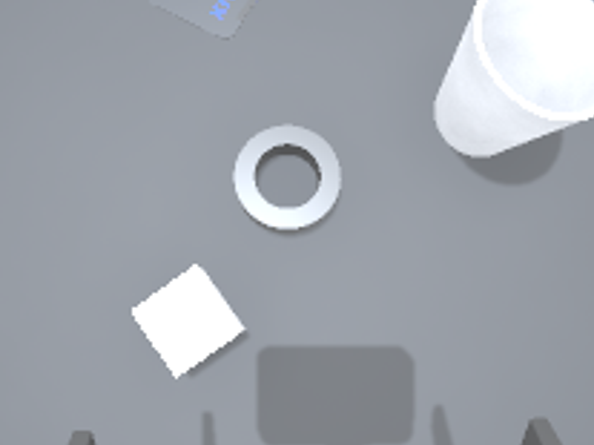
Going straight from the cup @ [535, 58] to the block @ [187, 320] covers 21.0 cm.
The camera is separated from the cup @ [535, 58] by 27.2 cm.
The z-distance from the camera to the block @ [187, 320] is 25.4 cm.
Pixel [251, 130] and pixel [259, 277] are 7.6 cm apart.
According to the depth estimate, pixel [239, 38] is 31.3 cm from the camera.
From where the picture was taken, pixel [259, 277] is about 29.4 cm away.
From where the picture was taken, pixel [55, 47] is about 30.9 cm away.
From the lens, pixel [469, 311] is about 29.7 cm away.
